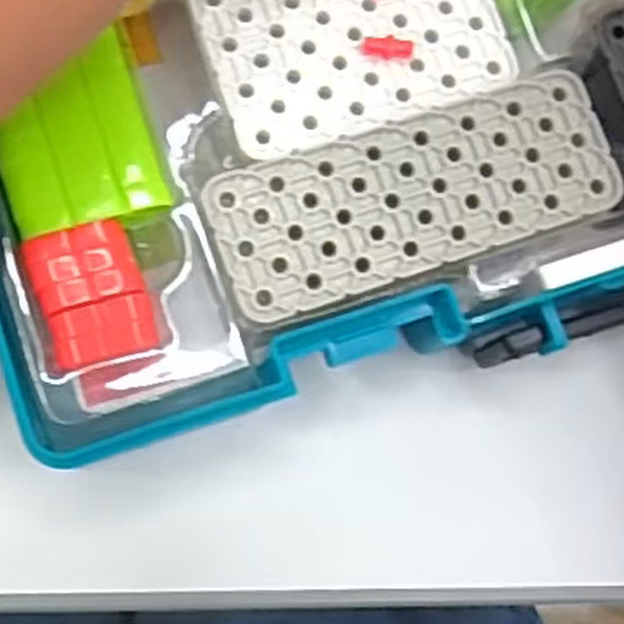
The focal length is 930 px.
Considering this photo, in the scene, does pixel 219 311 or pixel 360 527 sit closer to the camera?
pixel 219 311

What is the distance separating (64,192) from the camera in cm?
22.0

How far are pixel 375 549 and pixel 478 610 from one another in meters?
0.16

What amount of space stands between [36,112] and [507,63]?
0.12 metres

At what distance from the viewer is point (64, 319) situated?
0.704ft

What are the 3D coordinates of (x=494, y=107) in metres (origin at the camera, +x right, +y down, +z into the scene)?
(0.045, -0.050, 0.245)

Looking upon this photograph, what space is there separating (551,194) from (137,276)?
104mm

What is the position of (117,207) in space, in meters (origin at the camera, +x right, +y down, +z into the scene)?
(-0.047, -0.025, 0.224)

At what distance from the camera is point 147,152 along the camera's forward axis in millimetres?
229

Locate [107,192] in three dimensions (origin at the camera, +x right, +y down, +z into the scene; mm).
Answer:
(-49, -28, 223)

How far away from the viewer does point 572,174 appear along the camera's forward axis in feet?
0.80

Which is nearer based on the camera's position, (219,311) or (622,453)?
(219,311)

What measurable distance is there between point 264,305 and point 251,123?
0.05 metres

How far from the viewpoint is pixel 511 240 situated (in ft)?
0.78

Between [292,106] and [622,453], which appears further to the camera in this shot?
[622,453]

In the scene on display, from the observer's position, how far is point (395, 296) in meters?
0.23

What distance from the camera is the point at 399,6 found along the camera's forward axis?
25.3 cm

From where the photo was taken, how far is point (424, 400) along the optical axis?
26.8cm

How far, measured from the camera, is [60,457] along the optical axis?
0.21m

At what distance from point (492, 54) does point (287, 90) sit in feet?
0.18

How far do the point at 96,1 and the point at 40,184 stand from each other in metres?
0.05
